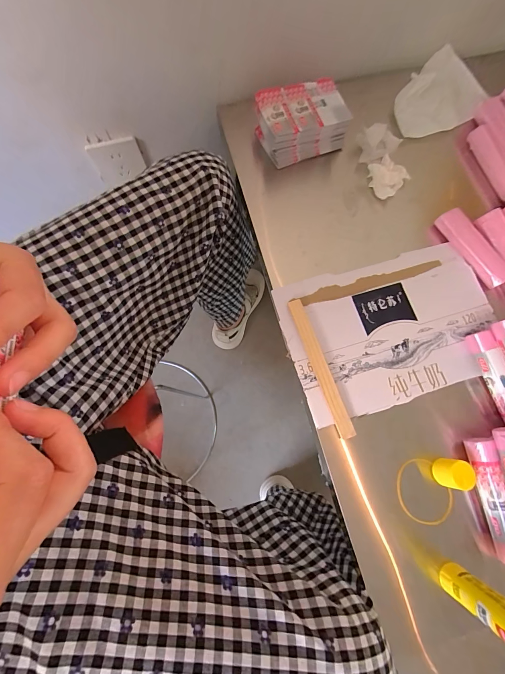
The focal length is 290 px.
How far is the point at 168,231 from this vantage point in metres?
0.361

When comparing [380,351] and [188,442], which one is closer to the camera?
[380,351]

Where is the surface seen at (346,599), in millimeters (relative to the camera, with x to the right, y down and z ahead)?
(90, 252, 279)

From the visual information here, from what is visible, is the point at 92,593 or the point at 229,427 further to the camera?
the point at 229,427

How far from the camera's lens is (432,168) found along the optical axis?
454 millimetres

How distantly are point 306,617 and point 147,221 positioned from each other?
432 millimetres

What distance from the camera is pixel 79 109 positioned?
43.4 centimetres

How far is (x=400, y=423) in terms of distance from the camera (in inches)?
15.60

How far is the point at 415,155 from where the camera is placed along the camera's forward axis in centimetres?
44.5

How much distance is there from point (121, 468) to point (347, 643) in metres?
0.254

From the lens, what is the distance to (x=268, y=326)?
0.838 metres

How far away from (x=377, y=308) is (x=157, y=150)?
0.461m

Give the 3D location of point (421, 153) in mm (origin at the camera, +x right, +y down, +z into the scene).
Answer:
(263, -286, 451)

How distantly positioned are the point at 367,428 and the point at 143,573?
315 mm

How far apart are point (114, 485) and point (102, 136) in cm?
53.0

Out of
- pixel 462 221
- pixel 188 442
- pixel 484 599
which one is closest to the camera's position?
pixel 484 599

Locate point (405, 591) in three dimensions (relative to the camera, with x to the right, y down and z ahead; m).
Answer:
(0.172, 0.286, 0.326)

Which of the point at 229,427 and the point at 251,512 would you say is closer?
the point at 251,512

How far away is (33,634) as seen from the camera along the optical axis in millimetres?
211

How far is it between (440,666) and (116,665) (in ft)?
1.005

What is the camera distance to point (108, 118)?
17.88 inches

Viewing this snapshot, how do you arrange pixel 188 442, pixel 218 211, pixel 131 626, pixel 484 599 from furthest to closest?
pixel 188 442
pixel 218 211
pixel 484 599
pixel 131 626

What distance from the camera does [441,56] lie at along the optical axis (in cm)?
46.1
